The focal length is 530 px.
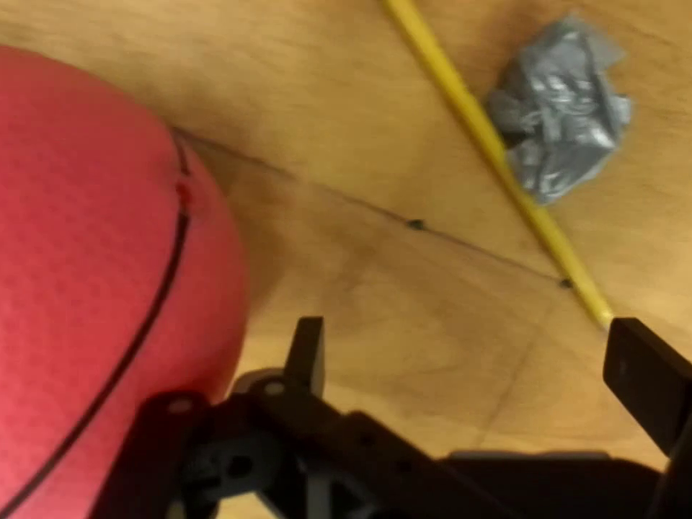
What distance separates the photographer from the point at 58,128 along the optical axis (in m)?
0.103

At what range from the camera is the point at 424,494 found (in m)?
0.077

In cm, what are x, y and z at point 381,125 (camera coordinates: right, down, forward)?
(1.3, -4.6, 18.4)

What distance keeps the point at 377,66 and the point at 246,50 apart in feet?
0.141

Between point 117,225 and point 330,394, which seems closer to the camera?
point 117,225

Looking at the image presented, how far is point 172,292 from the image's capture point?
11.0 centimetres

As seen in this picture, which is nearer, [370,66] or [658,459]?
[370,66]

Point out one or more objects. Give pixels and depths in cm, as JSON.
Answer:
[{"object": "yellow pencil", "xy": [481, 125], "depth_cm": 18.0}, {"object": "crumpled grey scrap", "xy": [560, 108], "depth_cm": 16.8}]

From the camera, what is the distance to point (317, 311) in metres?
0.205

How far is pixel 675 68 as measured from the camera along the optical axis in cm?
18.7

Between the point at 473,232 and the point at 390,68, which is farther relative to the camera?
the point at 473,232

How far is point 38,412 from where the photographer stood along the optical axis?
0.312 ft

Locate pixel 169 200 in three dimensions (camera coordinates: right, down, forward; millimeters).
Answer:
(-37, -12, 114)

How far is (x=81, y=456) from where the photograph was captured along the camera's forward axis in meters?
0.100

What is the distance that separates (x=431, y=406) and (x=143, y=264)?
0.153 meters

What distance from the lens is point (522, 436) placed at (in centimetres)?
23.3

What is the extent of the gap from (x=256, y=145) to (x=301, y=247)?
0.040 meters

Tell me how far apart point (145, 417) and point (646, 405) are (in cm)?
12.1
